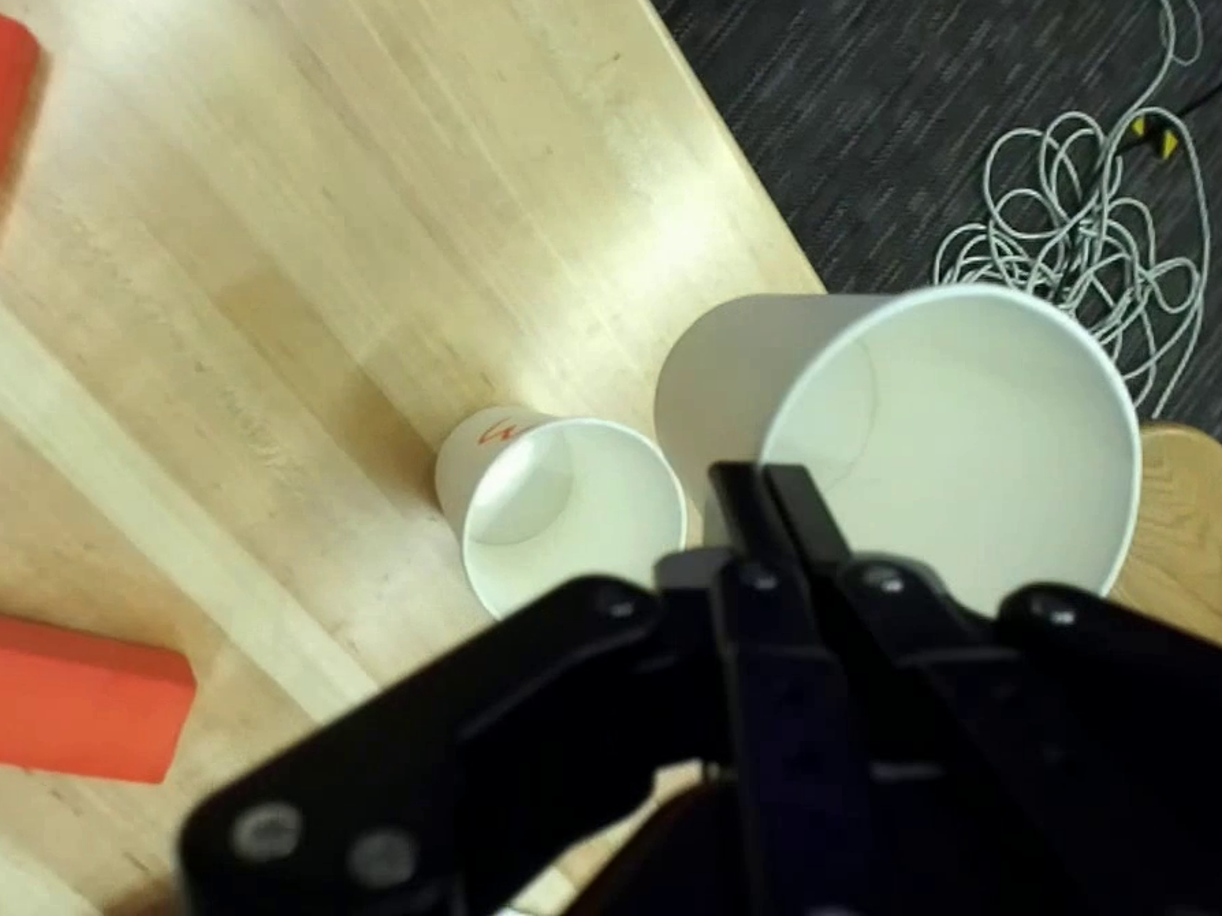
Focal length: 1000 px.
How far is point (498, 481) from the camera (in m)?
0.404
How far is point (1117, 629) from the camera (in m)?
0.116
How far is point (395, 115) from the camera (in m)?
0.370
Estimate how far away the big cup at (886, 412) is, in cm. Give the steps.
True size ≈ 10.1 cm
Endpoints: (683, 342), (1138, 499)
Size in the image = √((1138 - 683)² + (499 - 342)²) = 481 px
Depth = focal length · true size / size in the image = 1000 · 10.1 / 481 = 21.0 cm
